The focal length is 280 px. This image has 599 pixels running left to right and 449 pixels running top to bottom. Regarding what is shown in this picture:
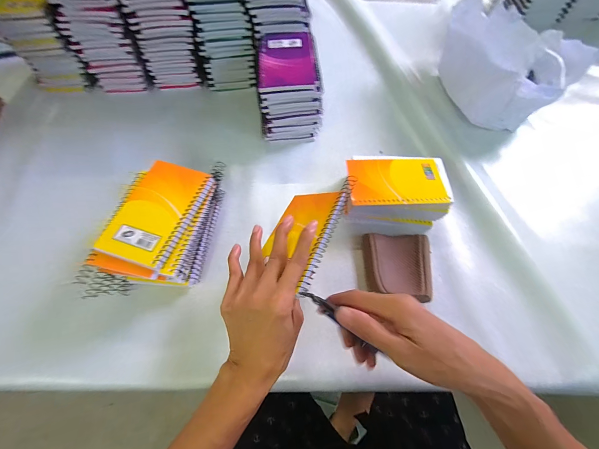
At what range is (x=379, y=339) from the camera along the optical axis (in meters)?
0.221

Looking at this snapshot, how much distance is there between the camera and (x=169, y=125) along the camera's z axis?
1.745 ft

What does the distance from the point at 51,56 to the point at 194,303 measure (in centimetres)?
53.8

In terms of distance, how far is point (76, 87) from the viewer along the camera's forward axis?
1.813 feet

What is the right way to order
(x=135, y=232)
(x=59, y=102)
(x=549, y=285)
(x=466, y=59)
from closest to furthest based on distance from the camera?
1. (x=135, y=232)
2. (x=549, y=285)
3. (x=466, y=59)
4. (x=59, y=102)

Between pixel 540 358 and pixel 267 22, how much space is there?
60.9 cm

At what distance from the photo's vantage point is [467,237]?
0.397 metres

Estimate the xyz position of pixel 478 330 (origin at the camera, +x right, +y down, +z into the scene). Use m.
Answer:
(0.218, 0.129, 0.340)

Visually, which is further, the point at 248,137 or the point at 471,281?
the point at 248,137

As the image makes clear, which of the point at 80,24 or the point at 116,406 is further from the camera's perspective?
the point at 116,406

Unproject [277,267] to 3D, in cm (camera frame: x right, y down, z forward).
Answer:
(-2.2, 4.2, 27.0)

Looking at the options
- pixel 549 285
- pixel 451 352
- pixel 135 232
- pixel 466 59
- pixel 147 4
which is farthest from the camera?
pixel 466 59

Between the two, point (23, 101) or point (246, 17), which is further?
point (23, 101)

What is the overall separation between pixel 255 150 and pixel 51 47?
0.409 metres

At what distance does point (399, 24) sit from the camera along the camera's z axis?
68.8 cm

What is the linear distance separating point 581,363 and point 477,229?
187mm

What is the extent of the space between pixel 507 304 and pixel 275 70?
0.449 m

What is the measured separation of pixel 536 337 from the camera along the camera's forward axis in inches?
13.23

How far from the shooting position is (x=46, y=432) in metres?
1.013

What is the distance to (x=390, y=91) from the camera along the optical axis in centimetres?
54.5

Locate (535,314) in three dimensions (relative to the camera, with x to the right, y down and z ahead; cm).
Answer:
(29.2, 11.2, 34.6)

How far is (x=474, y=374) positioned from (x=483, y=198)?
1.016 feet

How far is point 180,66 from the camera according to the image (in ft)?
1.777
